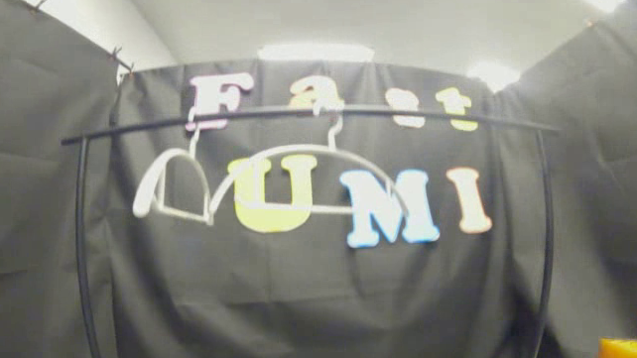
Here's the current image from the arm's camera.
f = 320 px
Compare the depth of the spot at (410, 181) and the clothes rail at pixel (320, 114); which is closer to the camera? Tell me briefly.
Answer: The nearer one is the clothes rail at pixel (320, 114).
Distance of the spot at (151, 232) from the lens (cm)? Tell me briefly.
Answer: Depth: 97.8 centimetres.
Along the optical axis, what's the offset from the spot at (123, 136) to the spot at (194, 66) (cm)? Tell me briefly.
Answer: It's 21.6 centimetres deeper.
